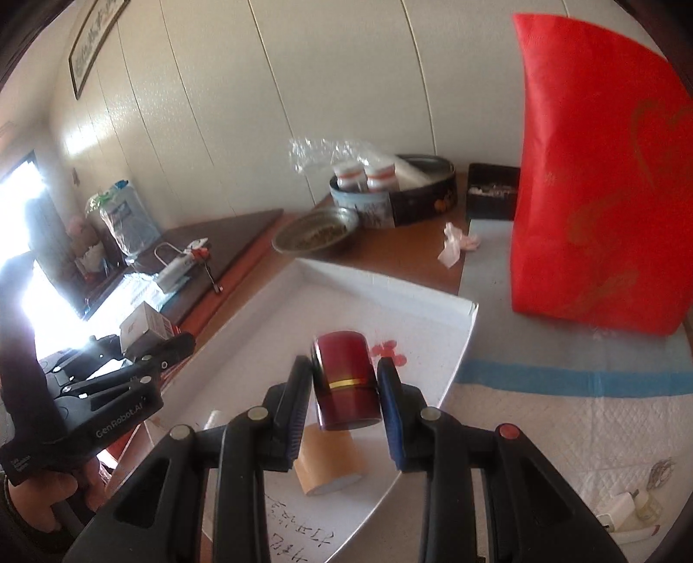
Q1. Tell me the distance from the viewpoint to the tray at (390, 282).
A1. 11.5 inches from the camera.

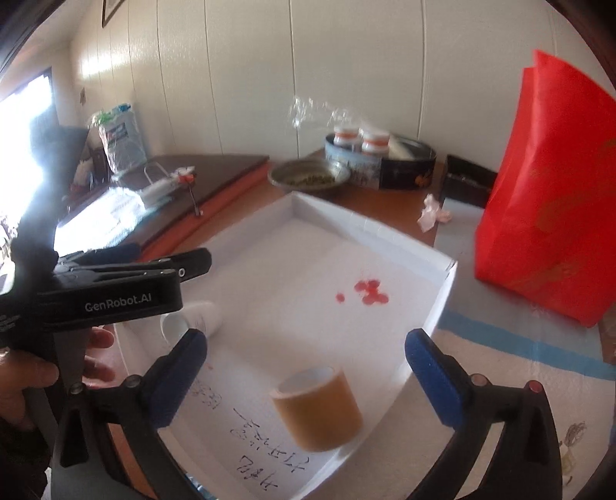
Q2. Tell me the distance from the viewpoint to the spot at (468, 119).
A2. 17.0 inches from the camera.

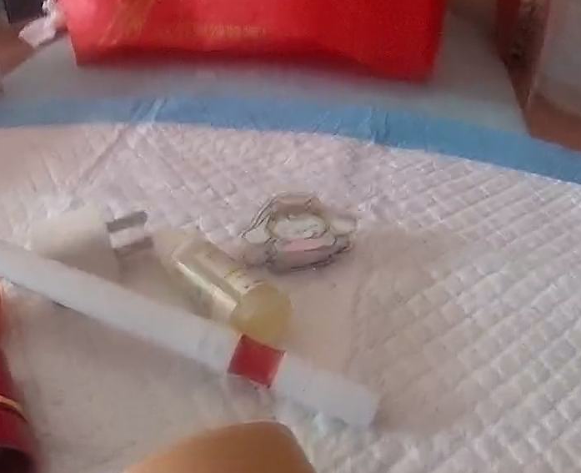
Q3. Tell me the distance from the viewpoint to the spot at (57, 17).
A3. 17.6 inches from the camera.

